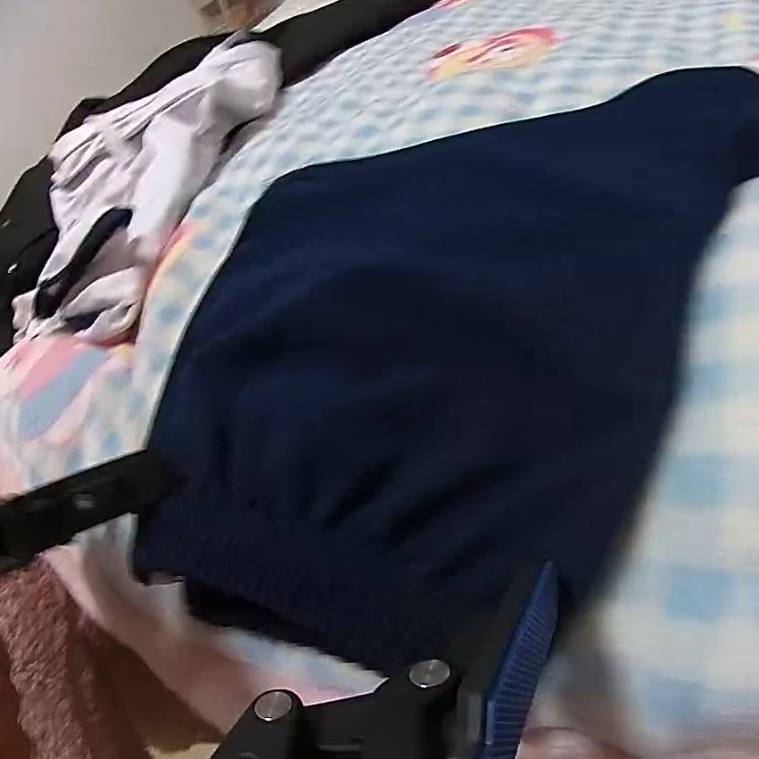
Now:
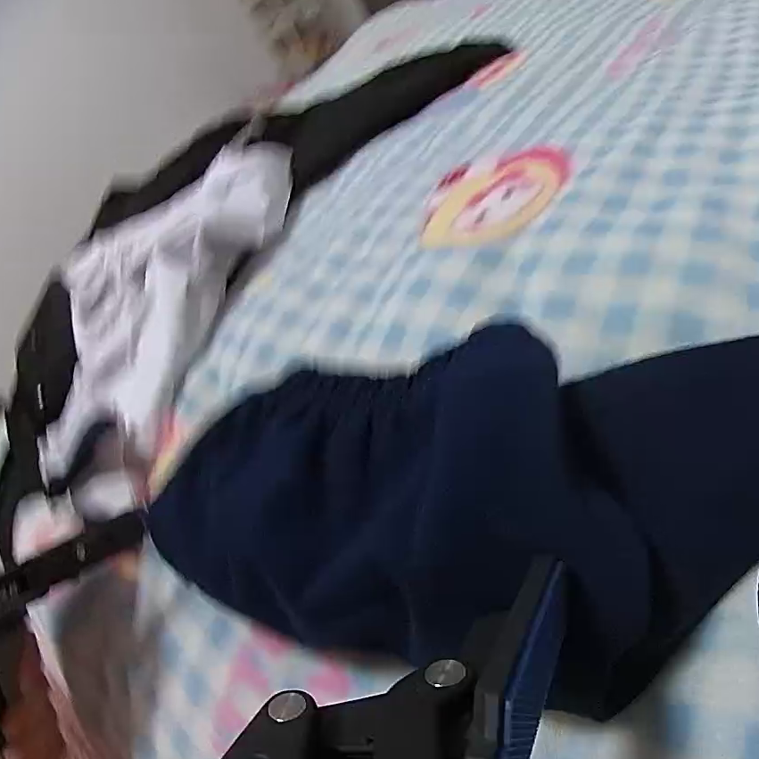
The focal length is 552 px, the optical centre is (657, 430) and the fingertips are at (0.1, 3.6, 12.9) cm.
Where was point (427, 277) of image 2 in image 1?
[449, 89]
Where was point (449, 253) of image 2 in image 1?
[467, 75]
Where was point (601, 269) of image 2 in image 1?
[597, 74]
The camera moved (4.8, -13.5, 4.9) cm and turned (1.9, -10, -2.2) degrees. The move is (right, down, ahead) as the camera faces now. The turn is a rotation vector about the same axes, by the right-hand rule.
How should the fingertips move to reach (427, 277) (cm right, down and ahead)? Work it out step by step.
Same point in image 1: (449, 89)
Lens distortion: too large to triangulate
Depth: about 26.4 cm
Right of the camera: about -12.1 cm
Down from the camera: about -8.0 cm
Offset = (right, down, depth) - fingertips = (-12.1, -8.0, 26.4) - (0.1, 3.6, 12.9) = (-12.2, -11.6, 13.5) cm
Between the fingers? no
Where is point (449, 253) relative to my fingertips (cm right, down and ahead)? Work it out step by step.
Same point in image 1: (467, 75)
Lens distortion: too large to triangulate
Depth: about 27.4 cm
Right of the camera: about -11.4 cm
Down from the camera: about -9.6 cm
Offset = (right, down, depth) - fingertips = (-11.4, -9.6, 27.4) - (0.1, 3.6, 12.9) = (-11.5, -13.2, 14.5) cm
Between the fingers? no
